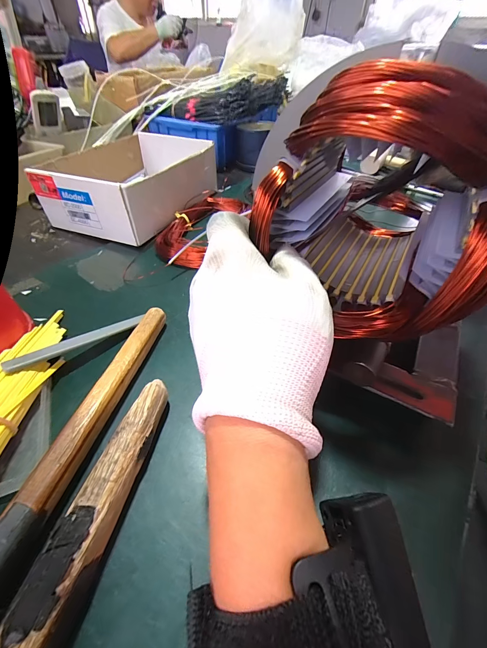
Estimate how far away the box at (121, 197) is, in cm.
45.8
